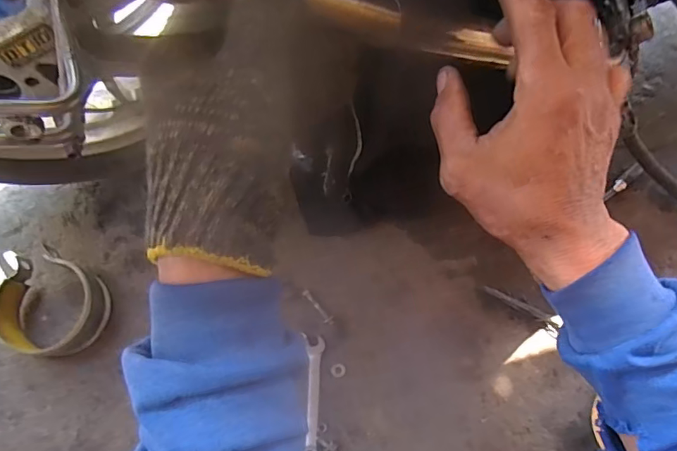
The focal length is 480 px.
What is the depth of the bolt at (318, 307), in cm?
59.7
